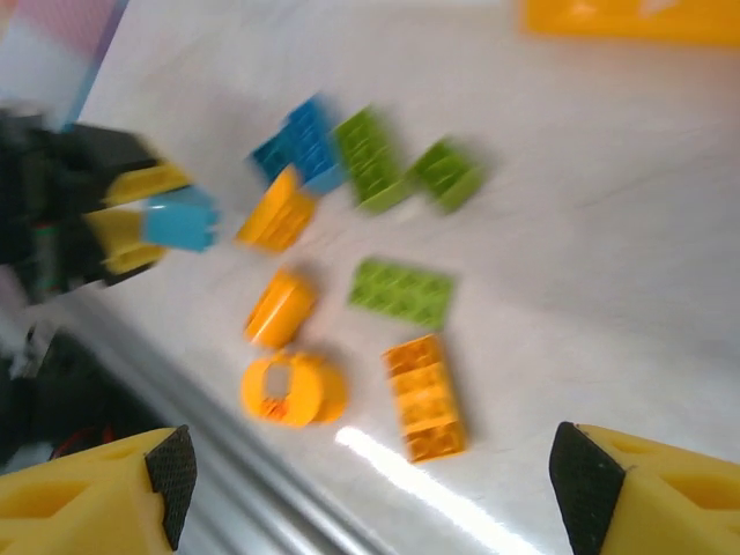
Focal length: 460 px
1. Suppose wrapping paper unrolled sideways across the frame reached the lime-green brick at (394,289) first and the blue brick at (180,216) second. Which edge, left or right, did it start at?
right
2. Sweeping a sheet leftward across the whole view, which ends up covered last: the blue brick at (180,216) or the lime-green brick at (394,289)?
the blue brick
